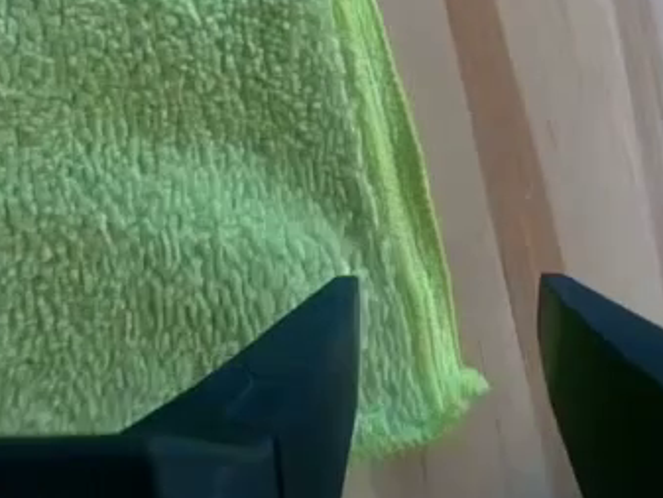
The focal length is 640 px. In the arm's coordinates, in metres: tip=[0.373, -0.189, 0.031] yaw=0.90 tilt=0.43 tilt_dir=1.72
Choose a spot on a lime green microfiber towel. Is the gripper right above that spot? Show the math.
Lime green microfiber towel: pixel (89, 148)
Spot straight below the gripper: (394, 268)
Gap right in the image ≈ -0.062 m
Gap up in the image ≈ 0.027 m
Image right, in the arm's axes = (cos(yaw), sin(yaw)) = (cos(0.90), sin(0.90)) = (0.622, 0.783)
Image up, in the arm's axes = (-sin(yaw), cos(yaw)) = (-0.783, 0.622)
Move = gap right * image right + gap up * image up = -0.062 * (0.622, 0.783) + 0.027 * (-0.783, 0.622) = (-0.060, -0.032) m
Target = tip + move = (0.373, -0.189) + (-0.060, -0.032) = (0.313, -0.221) m
Distance to move = sqrt((-0.060)^2 + (-0.032)^2) = 0.068 m
Lined up (within 0.02 m)? 0.068 >= 0.02, so no
